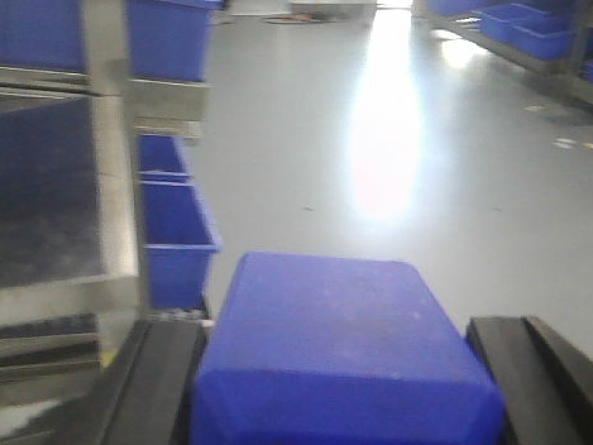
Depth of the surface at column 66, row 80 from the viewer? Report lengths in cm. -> The depth is 98.0 centimeters.
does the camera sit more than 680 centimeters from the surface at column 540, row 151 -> No.
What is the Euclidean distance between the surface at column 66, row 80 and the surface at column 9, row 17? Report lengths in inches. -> Best guess: 4.6 inches.
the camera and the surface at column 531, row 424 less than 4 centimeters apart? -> No.
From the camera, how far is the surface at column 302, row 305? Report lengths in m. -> Somewhere near 0.100 meters.
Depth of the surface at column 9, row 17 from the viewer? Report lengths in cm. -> Roughly 94.2 centimeters from the viewpoint.
